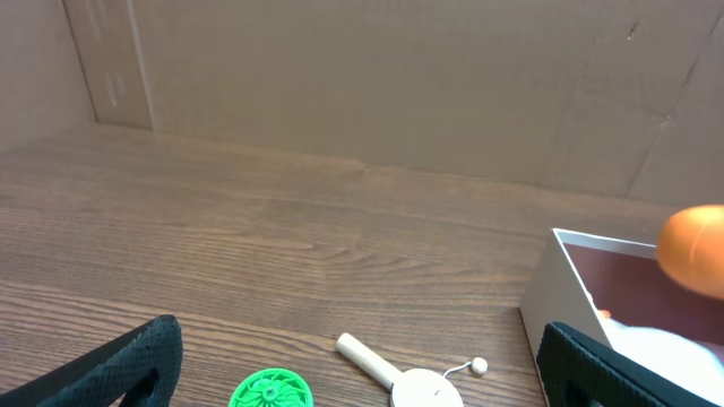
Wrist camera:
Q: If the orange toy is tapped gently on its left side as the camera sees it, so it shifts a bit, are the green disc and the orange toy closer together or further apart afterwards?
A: further apart
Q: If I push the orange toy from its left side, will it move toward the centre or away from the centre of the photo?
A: away from the centre
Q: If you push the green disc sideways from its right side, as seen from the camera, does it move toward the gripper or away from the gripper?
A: away from the gripper
